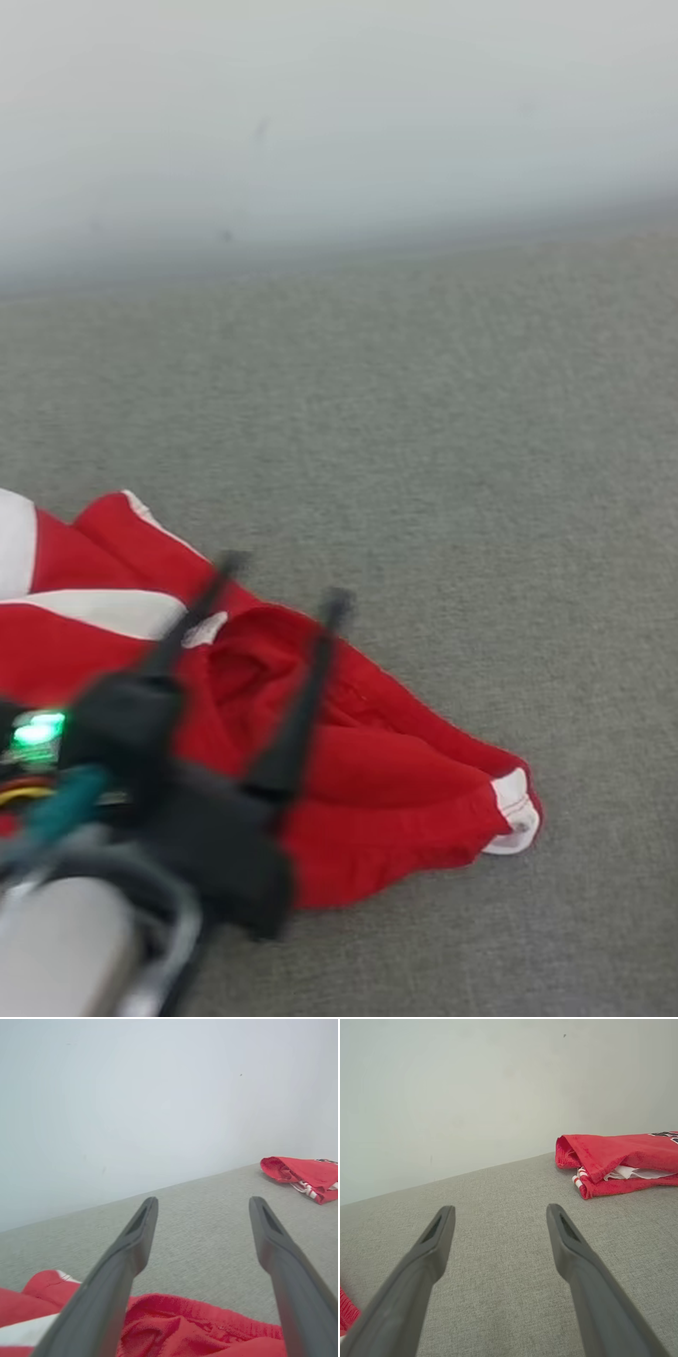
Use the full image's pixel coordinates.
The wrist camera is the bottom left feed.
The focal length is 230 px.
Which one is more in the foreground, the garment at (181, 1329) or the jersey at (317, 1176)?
It's the garment.

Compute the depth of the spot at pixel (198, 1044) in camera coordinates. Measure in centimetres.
Its depth is about 52.2 centimetres.

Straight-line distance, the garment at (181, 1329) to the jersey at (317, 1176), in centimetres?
Estimated: 38.5 centimetres.

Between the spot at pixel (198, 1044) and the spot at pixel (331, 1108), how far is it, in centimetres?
Estimated: 65.8 centimetres.

